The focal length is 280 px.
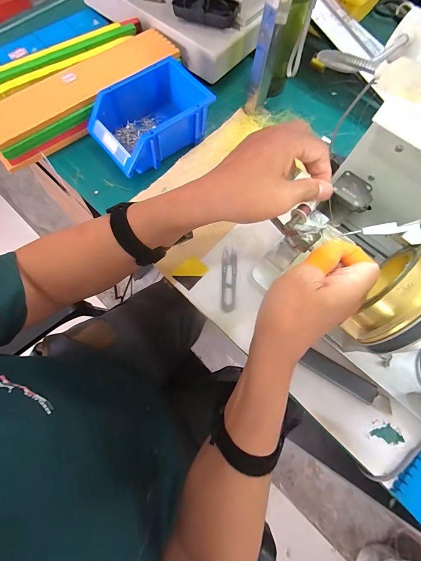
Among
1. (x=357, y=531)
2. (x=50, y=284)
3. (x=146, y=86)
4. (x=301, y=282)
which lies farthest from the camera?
(x=357, y=531)

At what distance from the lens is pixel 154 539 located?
0.298 metres

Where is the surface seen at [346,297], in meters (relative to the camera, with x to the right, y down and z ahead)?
(0.111, 0.014, 0.237)

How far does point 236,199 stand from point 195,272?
0.199 meters

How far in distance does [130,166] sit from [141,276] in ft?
2.362

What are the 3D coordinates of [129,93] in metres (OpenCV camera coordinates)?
(-0.138, -0.317, 0.463)

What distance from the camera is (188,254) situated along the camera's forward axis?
43.4 centimetres

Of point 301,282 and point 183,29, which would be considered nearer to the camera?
point 301,282

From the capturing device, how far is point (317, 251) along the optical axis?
0.267m

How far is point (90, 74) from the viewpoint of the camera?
1.600 ft

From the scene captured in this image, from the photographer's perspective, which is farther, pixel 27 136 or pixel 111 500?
pixel 27 136

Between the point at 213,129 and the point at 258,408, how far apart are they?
47.4 cm

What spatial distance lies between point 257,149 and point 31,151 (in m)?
0.414

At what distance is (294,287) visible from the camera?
240mm

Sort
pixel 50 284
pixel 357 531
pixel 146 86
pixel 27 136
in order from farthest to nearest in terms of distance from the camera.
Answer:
pixel 357 531 > pixel 146 86 > pixel 27 136 > pixel 50 284

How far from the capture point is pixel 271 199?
0.823ft

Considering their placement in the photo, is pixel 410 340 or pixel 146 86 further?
pixel 146 86

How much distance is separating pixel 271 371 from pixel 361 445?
0.769 ft

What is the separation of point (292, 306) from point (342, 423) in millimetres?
241

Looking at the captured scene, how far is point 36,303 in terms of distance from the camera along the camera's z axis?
1.061 feet

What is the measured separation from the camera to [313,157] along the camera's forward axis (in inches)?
10.67

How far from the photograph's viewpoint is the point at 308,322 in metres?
0.237

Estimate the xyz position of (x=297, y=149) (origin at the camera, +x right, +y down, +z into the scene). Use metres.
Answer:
(0.078, -0.119, 0.254)
